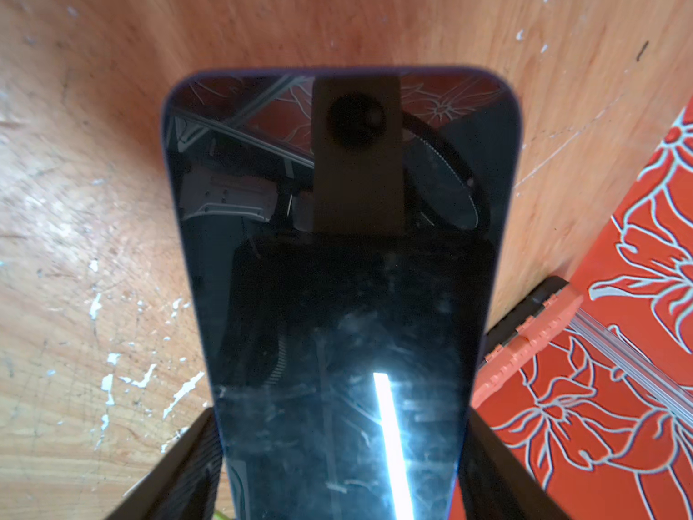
<question>How far does the camera sit from the point at (35, 308)? Answer in a sentence.</question>
<answer>I'd estimate 10.0 cm.</answer>
<question>Of the point at (135, 240) and the point at (208, 397), which is a longer way from the camera? Answer in a sentence.</question>
<answer>The more distant is the point at (208, 397).</answer>
<question>Distance of the point at (135, 240) relative to the point at (472, 462)? Tell me briefly.</question>
<answer>Approximately 12.4 cm.</answer>
<question>Does the point at (22, 282) or the point at (676, 21) sit farther from the camera? Tell me briefly.</question>
<answer>Farther: the point at (676, 21)</answer>
